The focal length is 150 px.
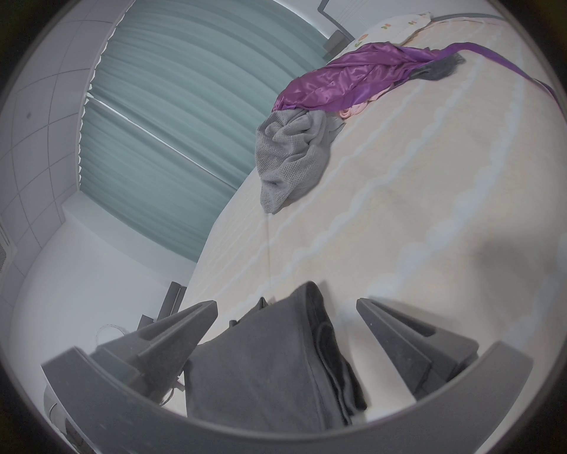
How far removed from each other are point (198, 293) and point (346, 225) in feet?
1.93

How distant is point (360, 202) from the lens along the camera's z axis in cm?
13.9

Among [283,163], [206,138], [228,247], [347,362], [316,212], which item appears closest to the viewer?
[347,362]

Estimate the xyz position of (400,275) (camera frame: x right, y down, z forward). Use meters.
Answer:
(0.074, 0.030, 0.081)

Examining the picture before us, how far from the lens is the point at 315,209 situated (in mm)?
194

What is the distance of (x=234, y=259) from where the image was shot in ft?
1.16

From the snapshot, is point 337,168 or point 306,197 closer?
point 337,168

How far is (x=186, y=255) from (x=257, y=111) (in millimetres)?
2334

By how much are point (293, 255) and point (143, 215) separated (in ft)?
8.37

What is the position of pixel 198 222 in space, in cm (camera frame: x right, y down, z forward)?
(-112.9, -6.4, 190.0)

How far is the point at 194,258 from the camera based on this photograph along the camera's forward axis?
92.01 inches

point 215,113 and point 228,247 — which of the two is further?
point 215,113

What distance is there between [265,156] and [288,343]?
262 mm

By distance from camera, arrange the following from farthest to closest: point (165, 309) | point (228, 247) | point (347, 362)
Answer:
point (165, 309) → point (228, 247) → point (347, 362)

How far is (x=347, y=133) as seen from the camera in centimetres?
23.1

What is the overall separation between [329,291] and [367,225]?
0.06m

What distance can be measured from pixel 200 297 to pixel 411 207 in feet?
1.88

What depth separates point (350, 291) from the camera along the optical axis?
10.3 cm

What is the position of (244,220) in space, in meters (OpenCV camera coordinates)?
(-0.121, -0.020, 0.473)

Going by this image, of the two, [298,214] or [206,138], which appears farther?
[206,138]

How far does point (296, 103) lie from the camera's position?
0.24 metres

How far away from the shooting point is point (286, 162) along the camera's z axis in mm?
217

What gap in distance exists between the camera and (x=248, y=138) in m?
1.30
